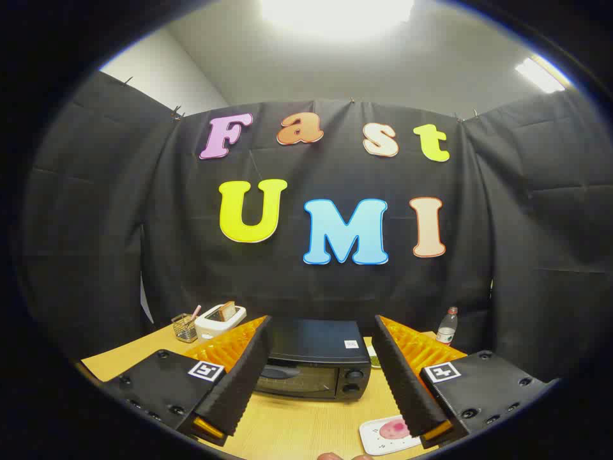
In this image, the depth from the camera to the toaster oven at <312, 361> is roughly 313 mm.
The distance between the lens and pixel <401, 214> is 809 mm.
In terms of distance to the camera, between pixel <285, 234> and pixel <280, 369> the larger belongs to pixel <285, 234>.
